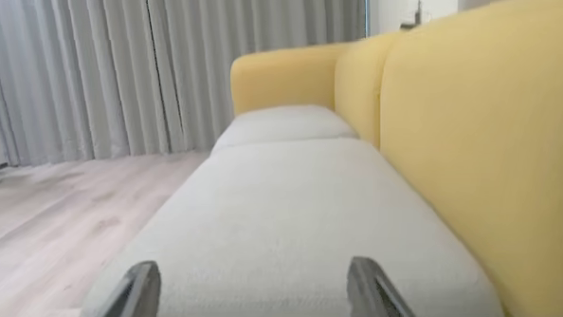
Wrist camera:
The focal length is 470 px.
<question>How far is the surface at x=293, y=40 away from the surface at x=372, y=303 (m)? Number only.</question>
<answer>3.65</answer>
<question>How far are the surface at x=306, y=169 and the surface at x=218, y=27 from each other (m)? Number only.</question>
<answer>2.75</answer>
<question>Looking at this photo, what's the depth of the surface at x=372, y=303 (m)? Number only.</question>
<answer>0.09</answer>
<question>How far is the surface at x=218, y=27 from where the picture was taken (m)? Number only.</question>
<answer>3.62</answer>
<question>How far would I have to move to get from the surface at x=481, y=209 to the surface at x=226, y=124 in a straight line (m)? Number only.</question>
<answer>3.11</answer>
